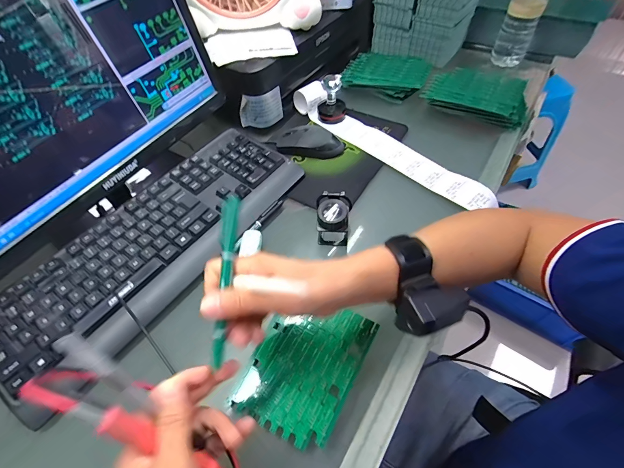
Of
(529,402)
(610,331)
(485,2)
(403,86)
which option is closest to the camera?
(610,331)

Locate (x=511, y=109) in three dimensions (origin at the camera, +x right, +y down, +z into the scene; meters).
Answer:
(0.330, -0.206, 0.525)

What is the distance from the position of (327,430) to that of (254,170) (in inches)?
14.04

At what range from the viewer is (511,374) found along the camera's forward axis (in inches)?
48.03

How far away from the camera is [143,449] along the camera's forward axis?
208 mm

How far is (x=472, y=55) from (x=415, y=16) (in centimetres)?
16.1

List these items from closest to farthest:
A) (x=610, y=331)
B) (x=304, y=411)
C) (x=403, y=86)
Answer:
(x=610, y=331) → (x=304, y=411) → (x=403, y=86)

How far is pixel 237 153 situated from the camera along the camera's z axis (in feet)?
1.666

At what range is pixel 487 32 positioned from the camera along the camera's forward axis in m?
0.686

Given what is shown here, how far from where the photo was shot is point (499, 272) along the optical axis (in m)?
0.314

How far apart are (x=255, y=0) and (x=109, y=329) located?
1.749 ft

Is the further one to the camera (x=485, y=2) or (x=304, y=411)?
(x=485, y=2)

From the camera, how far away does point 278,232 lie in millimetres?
441

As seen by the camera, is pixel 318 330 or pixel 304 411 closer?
pixel 304 411

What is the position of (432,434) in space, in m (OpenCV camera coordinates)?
(0.178, 0.297, 0.469)

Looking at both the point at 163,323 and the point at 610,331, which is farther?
the point at 163,323

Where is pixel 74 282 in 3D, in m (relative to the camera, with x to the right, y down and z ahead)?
(-0.286, 0.058, 0.382)

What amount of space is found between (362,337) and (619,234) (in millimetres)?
238

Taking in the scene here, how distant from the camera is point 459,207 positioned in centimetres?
45.4

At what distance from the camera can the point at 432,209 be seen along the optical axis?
18.58 inches

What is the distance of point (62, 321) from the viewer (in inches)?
13.93

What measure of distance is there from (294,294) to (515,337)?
3.690 ft

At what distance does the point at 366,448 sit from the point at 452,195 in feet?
1.130
